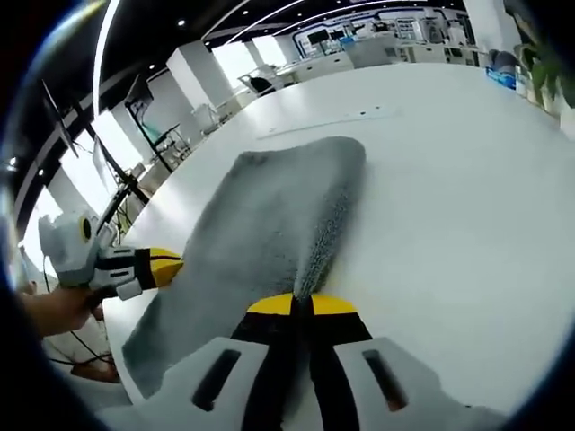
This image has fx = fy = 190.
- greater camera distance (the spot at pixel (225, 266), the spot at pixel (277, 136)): spot at pixel (277, 136)
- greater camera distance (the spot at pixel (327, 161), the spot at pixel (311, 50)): spot at pixel (311, 50)
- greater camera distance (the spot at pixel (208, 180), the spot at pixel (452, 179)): spot at pixel (208, 180)
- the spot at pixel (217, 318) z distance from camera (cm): 13
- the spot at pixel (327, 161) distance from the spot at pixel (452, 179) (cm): 13
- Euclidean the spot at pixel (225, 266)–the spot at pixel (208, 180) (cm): 25
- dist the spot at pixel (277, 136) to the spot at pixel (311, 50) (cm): 644
